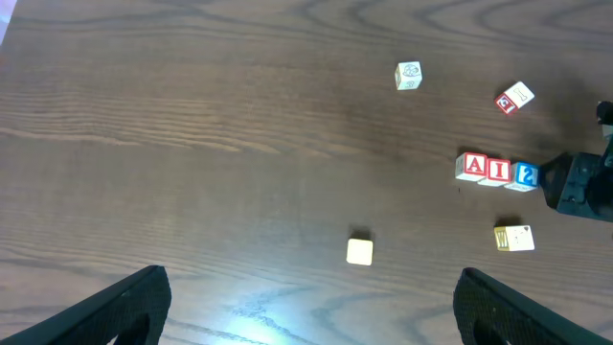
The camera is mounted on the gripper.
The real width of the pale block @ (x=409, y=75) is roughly 3.7 cm.
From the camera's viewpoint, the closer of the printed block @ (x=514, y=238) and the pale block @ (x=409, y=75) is the printed block.
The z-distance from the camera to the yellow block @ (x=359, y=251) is 39.3 cm.
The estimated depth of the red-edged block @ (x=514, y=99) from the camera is 42.7 cm.
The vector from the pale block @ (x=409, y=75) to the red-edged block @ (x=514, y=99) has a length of 14.7 cm.
